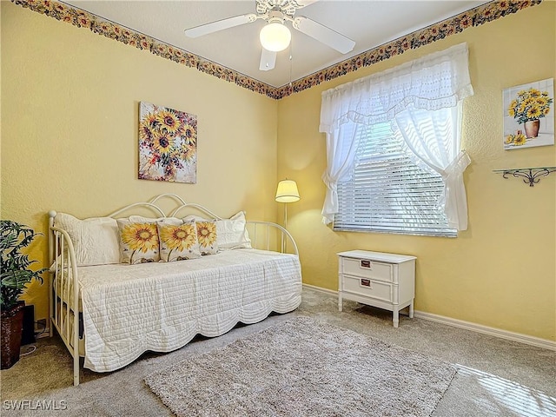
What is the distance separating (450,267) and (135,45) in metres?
3.45

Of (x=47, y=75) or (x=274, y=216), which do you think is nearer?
(x=47, y=75)

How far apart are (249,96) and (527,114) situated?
279 cm

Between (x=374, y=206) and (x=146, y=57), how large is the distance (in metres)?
2.66

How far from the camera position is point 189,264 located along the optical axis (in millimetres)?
2408

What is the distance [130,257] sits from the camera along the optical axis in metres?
2.42

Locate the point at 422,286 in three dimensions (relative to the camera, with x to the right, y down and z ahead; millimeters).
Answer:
(1300, 699, 2750)

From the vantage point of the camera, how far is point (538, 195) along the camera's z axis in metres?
2.17

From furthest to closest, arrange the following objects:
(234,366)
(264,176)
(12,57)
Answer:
(264,176)
(12,57)
(234,366)

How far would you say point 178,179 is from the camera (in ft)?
10.3

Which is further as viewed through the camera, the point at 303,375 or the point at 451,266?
the point at 451,266

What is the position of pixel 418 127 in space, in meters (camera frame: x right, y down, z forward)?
(1.25, -0.72, 2.73)

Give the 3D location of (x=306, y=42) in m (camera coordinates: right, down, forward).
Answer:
(0.27, -1.60, 2.95)

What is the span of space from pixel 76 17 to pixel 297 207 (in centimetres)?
282

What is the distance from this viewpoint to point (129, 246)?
2432mm

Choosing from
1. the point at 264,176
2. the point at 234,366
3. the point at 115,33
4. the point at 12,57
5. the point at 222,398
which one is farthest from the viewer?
the point at 264,176

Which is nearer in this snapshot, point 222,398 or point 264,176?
point 222,398

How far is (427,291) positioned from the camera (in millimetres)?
2719

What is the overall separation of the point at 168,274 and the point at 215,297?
0.40 metres

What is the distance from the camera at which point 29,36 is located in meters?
2.33

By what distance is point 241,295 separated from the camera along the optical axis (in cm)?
246

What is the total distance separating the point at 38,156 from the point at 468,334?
141 inches

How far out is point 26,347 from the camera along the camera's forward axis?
6.89ft
